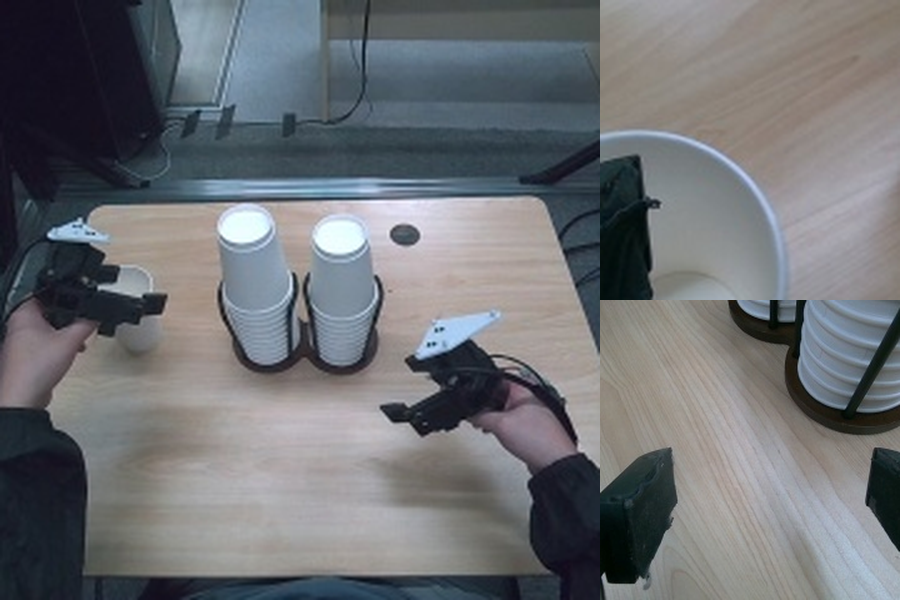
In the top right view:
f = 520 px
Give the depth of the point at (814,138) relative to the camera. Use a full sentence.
In this image, the depth of the point at (814,138) is roughly 0.28 meters.

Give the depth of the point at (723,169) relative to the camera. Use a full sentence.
In this image, the depth of the point at (723,169) is roughly 0.16 meters.

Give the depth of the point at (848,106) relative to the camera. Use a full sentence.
In this image, the depth of the point at (848,106) is roughly 0.29 meters.

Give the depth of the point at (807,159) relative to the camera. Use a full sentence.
In this image, the depth of the point at (807,159) is roughly 0.28 meters.

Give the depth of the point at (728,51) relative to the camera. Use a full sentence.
In this image, the depth of the point at (728,51) is roughly 0.31 meters.

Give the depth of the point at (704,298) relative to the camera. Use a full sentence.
In this image, the depth of the point at (704,298) is roughly 0.24 meters.

